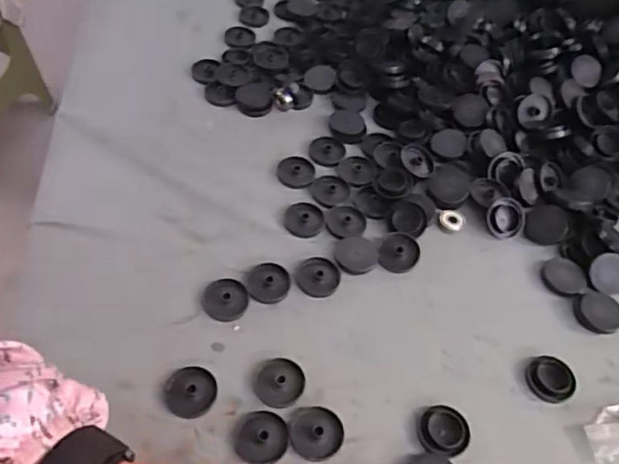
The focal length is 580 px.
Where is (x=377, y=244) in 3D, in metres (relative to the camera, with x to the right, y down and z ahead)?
(0.054, 0.010, 0.461)

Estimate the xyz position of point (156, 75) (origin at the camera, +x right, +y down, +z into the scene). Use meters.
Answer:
(-0.149, -0.152, 0.567)

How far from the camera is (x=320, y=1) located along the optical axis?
0.667 metres

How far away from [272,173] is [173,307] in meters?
0.150

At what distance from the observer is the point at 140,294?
420 mm

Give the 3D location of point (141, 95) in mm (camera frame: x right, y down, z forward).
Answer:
(-160, -130, 553)

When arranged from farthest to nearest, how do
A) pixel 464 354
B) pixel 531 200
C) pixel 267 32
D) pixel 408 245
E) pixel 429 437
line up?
pixel 267 32
pixel 531 200
pixel 408 245
pixel 464 354
pixel 429 437

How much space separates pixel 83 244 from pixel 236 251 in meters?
0.115

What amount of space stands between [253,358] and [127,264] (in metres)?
0.121

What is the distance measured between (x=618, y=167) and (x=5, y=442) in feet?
1.710

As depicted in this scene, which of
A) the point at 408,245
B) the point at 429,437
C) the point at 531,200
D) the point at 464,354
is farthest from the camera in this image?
the point at 531,200

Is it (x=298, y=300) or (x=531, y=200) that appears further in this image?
(x=531, y=200)

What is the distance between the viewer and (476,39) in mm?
590

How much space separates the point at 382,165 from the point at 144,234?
8.24 inches

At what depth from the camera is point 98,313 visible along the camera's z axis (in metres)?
0.405

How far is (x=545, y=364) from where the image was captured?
412 mm

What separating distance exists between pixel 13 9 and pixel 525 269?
1.160 meters

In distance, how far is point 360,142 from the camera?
1.751ft

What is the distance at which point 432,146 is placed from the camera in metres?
0.533

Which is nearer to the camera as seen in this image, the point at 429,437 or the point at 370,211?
the point at 429,437

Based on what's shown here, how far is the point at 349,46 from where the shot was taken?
1.959 feet

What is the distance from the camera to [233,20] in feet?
2.079
